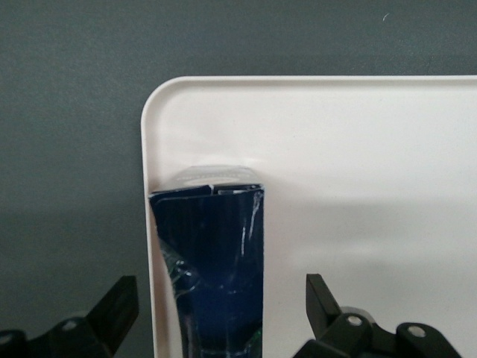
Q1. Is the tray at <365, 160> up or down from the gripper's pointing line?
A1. up

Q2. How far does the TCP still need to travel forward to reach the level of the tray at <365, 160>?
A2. approximately 40mm

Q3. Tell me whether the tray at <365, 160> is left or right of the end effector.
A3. right

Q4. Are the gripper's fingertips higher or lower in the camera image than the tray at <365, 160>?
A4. lower

